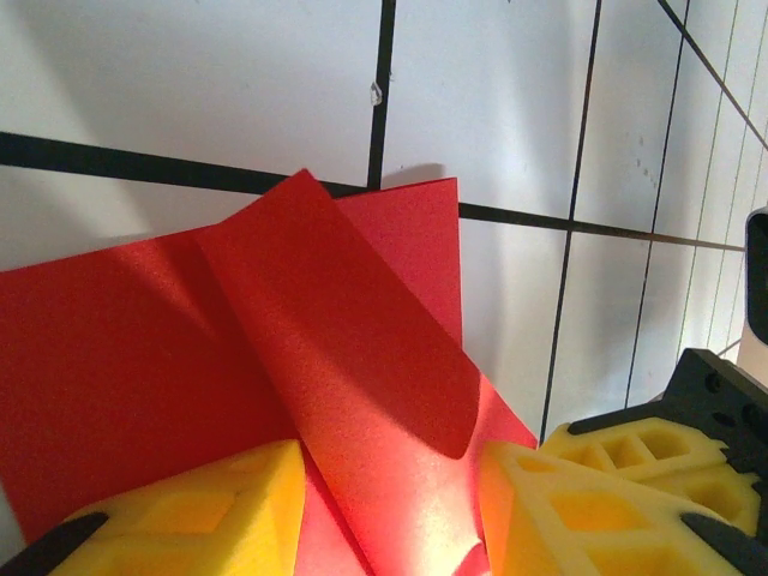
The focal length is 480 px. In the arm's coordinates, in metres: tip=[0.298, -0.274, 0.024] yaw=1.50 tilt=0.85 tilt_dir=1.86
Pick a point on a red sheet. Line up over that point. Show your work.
Red sheet: pixel (135, 381)
Spot straight below the gripper: (388, 463)
Gap right in the picture ≈ -0.040 m
Gap up in the picture ≈ 0.024 m
Picture right, in the arm's axes = (cos(yaw), sin(yaw)) = (cos(1.50), sin(1.50)) = (0.071, 0.997)
Picture up, in the arm's axes = (-sin(yaw), cos(yaw)) = (-0.997, 0.071)
Move = gap right × picture right + gap up × picture up = -0.040 × (0.071, 0.997) + 0.024 × (-0.997, 0.071) = (-0.027, -0.038) m
Target = tip + move = (0.298, -0.274) + (-0.027, -0.038) = (0.271, -0.312) m
Length of the move = √((-0.027)² + (-0.038)²) = 0.047 m
Lined up before moving (within 0.02 m)? 0.047 ≥ 0.02, so no
